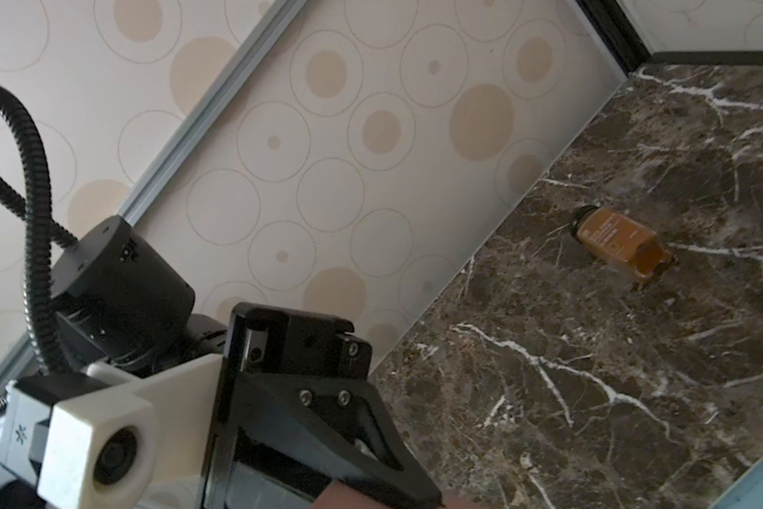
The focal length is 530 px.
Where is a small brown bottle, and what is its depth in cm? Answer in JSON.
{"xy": [620, 241], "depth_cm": 53.9}
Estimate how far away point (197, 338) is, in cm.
29.5
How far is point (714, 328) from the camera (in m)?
0.46
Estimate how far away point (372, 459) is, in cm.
18.9
